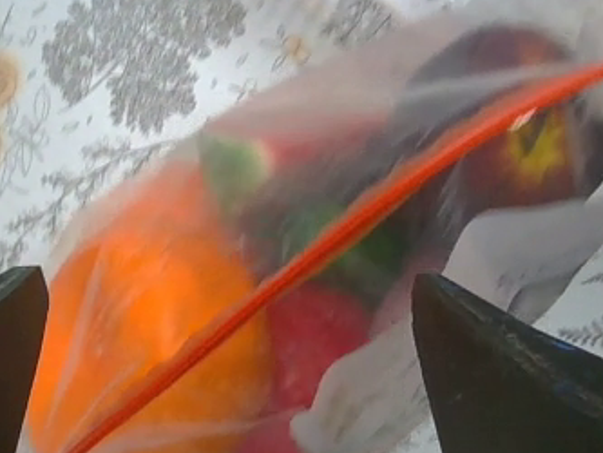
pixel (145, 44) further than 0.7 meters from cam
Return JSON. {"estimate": false}
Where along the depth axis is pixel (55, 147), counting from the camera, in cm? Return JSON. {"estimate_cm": 37.3}
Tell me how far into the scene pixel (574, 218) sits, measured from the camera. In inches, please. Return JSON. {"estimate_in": 6.6}
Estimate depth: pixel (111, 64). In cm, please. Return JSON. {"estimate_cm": 37.7}
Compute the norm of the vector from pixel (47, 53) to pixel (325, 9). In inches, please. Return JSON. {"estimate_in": 6.0}
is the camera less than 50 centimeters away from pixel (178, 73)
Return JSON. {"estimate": true}
